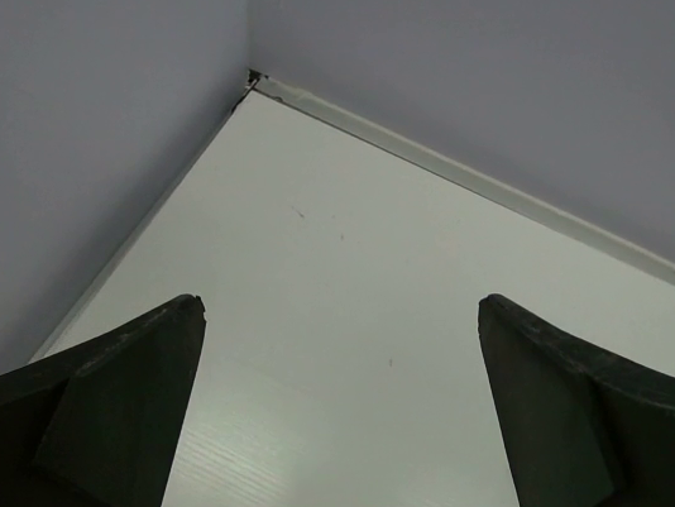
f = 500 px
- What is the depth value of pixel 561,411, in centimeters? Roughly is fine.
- 9 cm
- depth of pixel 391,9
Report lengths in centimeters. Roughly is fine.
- 50 cm
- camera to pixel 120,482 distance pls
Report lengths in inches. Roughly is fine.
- 4 in
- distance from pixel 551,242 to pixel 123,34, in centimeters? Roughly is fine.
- 50 cm
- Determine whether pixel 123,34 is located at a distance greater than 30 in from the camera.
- No
